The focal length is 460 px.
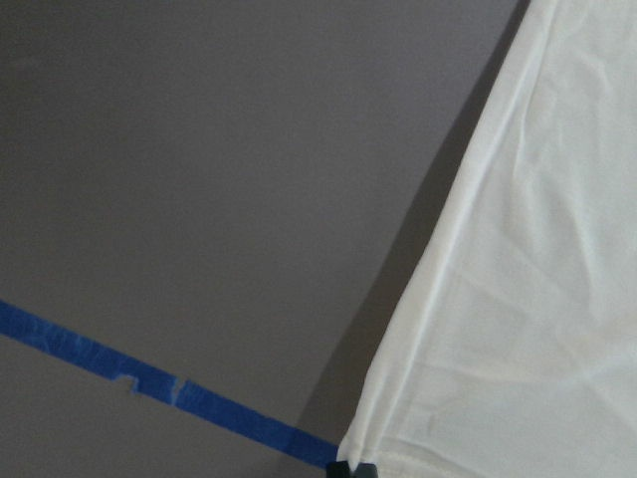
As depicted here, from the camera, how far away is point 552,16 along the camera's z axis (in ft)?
0.673

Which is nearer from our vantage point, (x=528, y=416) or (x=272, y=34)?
(x=272, y=34)

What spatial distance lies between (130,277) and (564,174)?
19.5 centimetres

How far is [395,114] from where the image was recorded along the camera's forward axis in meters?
0.193

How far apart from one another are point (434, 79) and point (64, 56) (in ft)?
0.476

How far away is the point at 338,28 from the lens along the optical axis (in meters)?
0.186

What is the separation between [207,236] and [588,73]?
7.33 inches

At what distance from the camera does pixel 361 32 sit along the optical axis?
18.8 cm

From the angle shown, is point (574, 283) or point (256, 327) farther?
point (574, 283)

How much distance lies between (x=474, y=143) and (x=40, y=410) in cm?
20.7

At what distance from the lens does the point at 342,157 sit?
7.43 inches

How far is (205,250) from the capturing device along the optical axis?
18.4 centimetres

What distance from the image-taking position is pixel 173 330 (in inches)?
7.29

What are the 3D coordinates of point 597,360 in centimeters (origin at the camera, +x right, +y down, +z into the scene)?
(13.1, 5.6, 21.7)

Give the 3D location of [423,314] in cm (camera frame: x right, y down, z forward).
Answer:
(4.6, 3.2, 20.3)

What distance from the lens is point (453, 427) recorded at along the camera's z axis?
0.208 metres

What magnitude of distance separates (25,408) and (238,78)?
153 mm

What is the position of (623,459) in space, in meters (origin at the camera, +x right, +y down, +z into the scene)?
(0.151, 0.108, 0.227)

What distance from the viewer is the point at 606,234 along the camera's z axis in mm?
219

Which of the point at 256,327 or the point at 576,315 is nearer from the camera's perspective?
the point at 256,327

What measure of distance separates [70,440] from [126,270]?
7.1 cm
